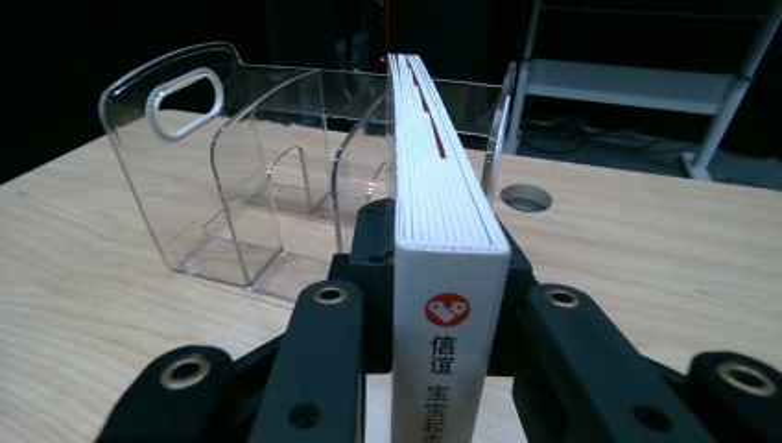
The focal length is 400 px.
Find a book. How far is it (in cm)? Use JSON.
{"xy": [443, 213], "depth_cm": 7.4}
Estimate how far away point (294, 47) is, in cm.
161.8
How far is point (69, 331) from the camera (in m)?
0.280
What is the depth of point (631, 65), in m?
1.584
